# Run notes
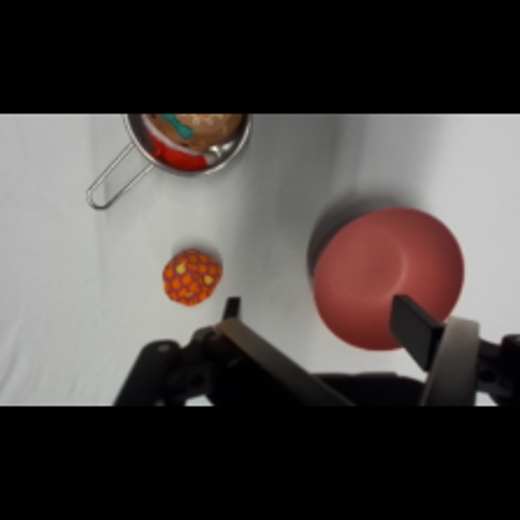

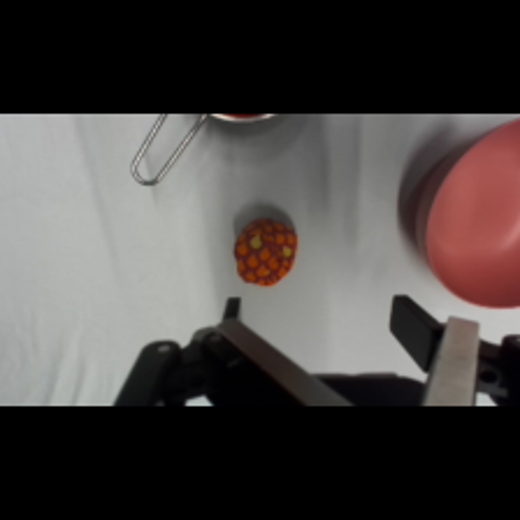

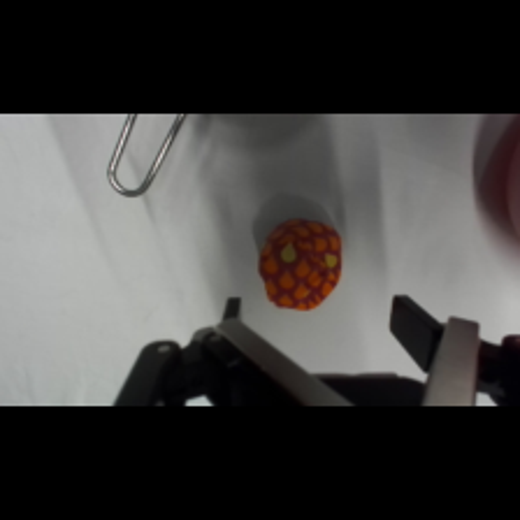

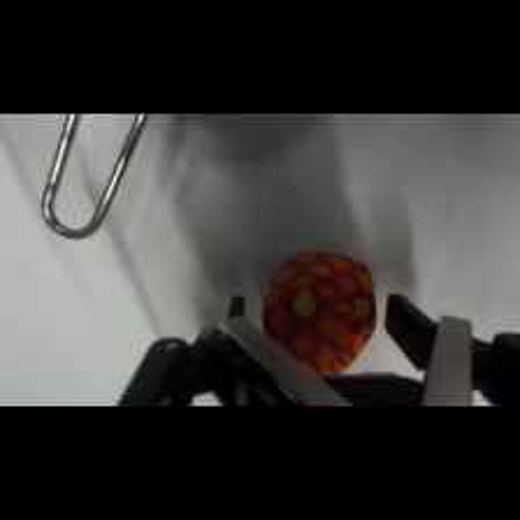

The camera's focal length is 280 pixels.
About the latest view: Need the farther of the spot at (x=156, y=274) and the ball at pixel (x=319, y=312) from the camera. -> spot at (x=156, y=274)
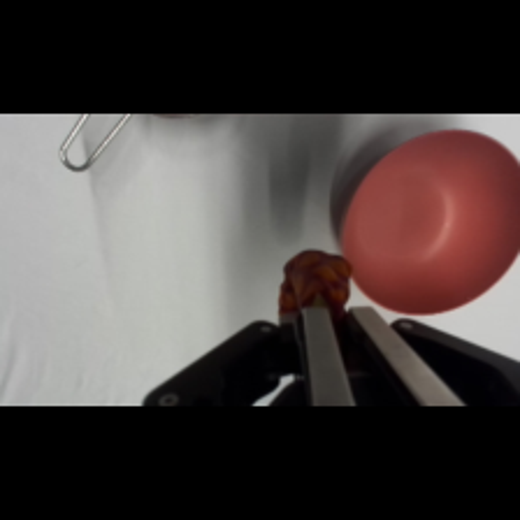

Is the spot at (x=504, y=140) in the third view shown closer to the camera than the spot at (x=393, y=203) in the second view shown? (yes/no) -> yes
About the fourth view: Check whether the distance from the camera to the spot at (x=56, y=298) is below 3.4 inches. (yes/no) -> no
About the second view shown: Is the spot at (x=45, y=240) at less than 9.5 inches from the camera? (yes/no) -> no
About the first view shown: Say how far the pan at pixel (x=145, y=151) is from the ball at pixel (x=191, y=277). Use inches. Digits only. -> 5.7
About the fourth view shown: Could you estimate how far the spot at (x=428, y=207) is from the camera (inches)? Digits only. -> 6.7
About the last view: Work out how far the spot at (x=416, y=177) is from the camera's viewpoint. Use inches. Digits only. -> 11.9
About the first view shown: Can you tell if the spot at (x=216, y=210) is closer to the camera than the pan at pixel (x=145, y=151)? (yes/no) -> no
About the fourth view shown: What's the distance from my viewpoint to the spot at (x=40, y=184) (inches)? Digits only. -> 6.8
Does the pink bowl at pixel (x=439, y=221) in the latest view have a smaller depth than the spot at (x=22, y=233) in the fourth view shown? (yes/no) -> no
